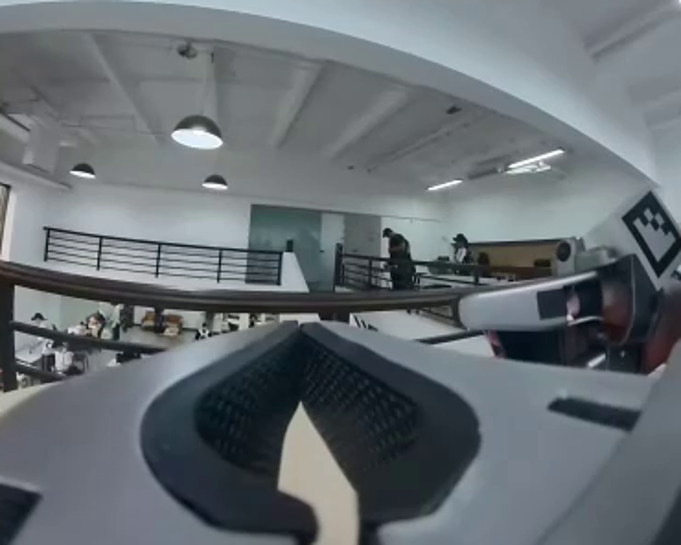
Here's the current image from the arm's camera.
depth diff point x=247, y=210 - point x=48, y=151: 385 cm.
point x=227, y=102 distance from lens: 386 cm.
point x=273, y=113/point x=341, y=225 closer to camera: Point x=273, y=113.
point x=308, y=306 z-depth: 111 cm.
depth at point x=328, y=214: 698 cm.
